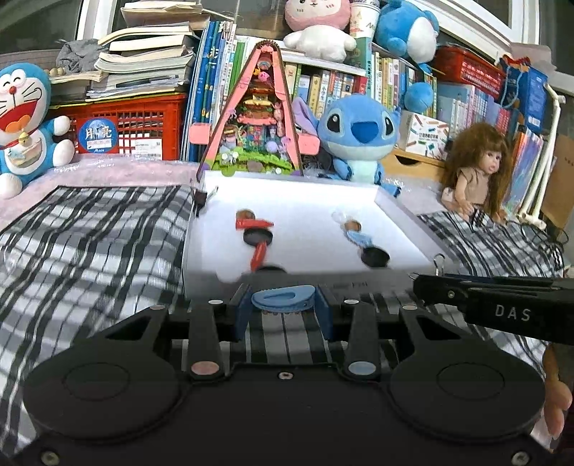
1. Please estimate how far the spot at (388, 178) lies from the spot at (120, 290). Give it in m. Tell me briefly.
Measured in 3D, the distance from the spot at (388, 178) to the spot at (120, 290) is 0.553 m.
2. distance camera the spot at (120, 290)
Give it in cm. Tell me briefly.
The z-distance from the camera to the spot at (120, 290) is 20.1 cm.
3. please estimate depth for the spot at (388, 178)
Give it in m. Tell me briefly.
Along the camera's viewing axis, the spot at (388, 178) is 0.568 m out.
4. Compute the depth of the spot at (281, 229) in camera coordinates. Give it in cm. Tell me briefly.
From the viewpoint of this photo, the spot at (281, 229) is 33.2 cm away.
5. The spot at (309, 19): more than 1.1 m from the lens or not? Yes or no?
no
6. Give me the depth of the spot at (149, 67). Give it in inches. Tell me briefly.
Seen from the camera, the spot at (149, 67) lies at a depth of 15.1 in.
